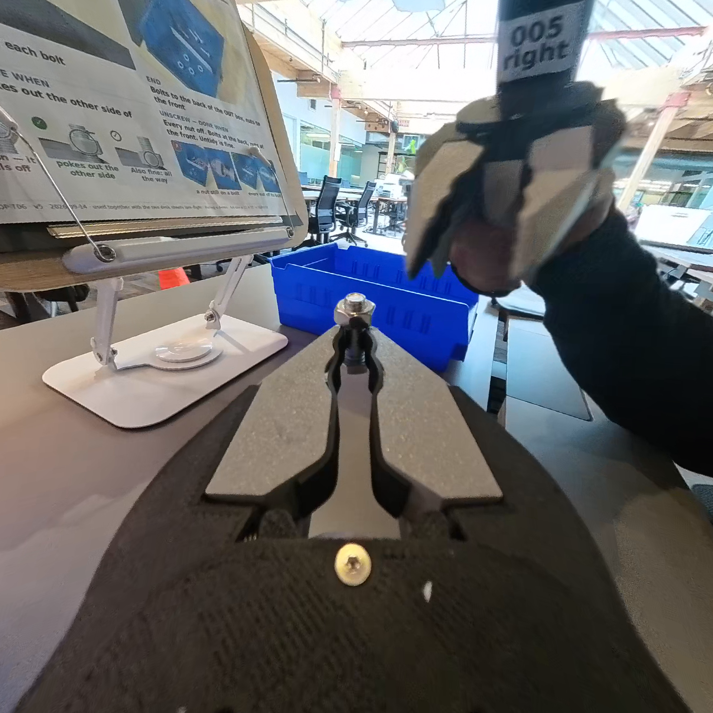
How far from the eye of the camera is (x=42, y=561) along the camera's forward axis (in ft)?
0.57

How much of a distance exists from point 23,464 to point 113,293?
0.473 ft

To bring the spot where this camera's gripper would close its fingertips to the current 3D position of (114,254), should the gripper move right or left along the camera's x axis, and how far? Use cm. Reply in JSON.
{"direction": "left", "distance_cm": 16.0}

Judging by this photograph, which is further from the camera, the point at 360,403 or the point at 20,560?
the point at 360,403

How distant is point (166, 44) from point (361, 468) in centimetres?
39.3

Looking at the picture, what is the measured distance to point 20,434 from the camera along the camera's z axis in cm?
24.7

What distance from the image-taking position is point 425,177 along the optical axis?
154 mm

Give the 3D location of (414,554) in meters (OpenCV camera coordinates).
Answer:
(0.010, 0.034, 0.051)

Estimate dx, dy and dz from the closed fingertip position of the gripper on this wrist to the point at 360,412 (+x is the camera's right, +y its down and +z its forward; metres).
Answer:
(0.005, 0.074, 0.165)

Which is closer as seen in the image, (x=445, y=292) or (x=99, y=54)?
(x=99, y=54)

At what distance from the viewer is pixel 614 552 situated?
0.21 metres

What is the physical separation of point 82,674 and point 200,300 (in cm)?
55.9

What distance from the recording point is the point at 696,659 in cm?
16.6

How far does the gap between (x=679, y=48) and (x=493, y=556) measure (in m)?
7.53

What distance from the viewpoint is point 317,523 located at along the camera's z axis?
0.690 ft

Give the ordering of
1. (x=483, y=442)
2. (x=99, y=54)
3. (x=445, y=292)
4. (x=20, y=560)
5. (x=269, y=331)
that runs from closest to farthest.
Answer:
1. (x=483, y=442)
2. (x=20, y=560)
3. (x=99, y=54)
4. (x=269, y=331)
5. (x=445, y=292)

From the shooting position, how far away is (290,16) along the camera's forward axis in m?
4.61

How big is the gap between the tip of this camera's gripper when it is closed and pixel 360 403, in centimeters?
19.0

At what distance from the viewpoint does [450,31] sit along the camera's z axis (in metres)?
4.60

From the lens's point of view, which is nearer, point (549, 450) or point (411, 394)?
point (411, 394)

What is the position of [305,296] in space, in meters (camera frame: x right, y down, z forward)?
(-0.074, -0.086, 0.431)

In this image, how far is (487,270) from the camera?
0.21m

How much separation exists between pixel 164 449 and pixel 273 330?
24.2 centimetres

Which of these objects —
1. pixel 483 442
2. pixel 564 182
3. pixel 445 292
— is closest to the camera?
pixel 483 442

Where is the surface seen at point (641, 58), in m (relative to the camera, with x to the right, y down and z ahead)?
(4.287, -4.482, 4.499)

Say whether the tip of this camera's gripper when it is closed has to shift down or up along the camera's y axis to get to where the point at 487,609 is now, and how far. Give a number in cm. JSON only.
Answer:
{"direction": "down", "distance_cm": 5.3}

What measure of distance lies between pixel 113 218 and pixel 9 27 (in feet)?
0.35
